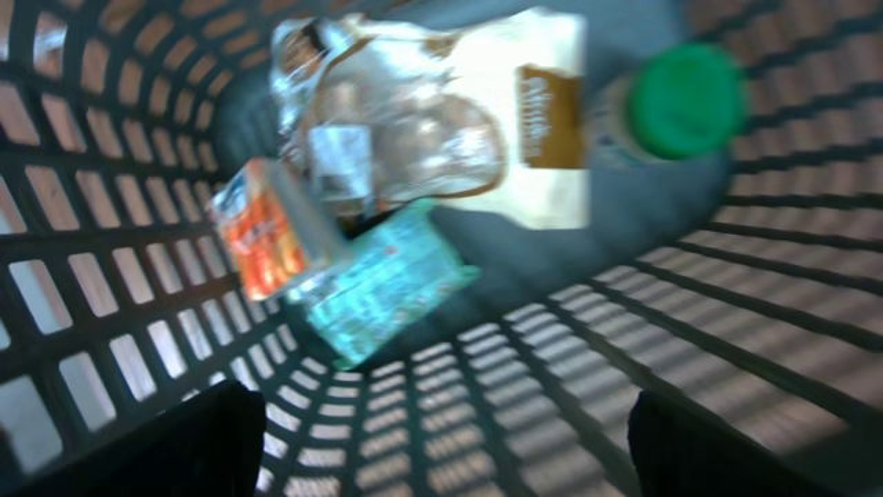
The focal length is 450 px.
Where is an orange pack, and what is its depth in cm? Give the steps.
Location: (264, 236)
Endpoints: (245, 166), (302, 278)
Apparent size = √((302 - 245)² + (278 - 166)²) = 126 px
Physical size ≈ 7.7 cm
Depth = focal length · physical size / apparent size = 450 · 7.7 / 126 = 27.5 cm
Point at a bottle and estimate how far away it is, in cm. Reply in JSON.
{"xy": [669, 102], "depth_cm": 26.7}
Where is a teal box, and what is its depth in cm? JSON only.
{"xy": [388, 282], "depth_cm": 31.8}
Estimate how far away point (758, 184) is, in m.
0.32
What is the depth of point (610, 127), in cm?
29.9
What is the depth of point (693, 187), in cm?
35.3
